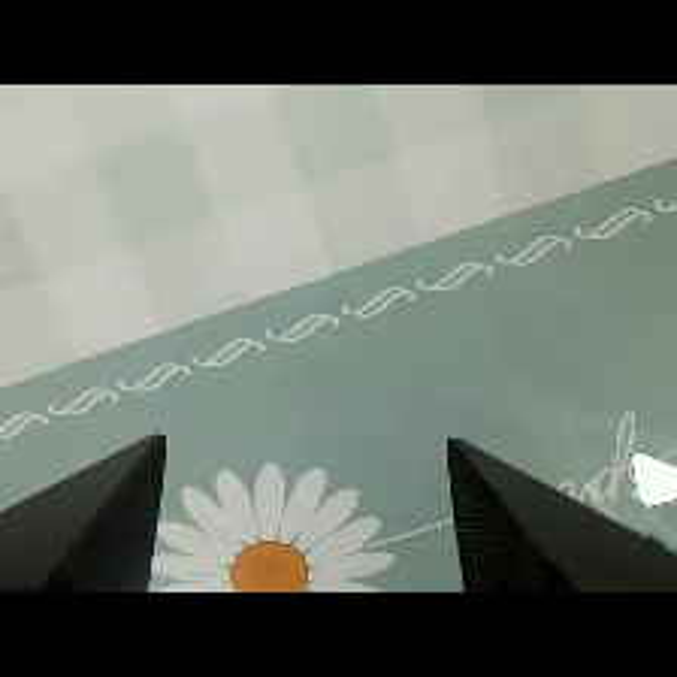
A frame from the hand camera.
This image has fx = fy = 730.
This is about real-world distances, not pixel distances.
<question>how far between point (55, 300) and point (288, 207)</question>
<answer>10.7 cm.</answer>
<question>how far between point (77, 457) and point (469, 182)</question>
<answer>21.3 cm.</answer>
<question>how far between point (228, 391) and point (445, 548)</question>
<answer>13.2 cm.</answer>
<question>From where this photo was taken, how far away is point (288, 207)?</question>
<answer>30.3 cm.</answer>
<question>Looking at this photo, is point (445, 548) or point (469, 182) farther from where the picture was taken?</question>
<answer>Point (445, 548).</answer>
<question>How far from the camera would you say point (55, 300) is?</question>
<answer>31.1 cm.</answer>
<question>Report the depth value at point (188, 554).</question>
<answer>35.0 cm.</answer>
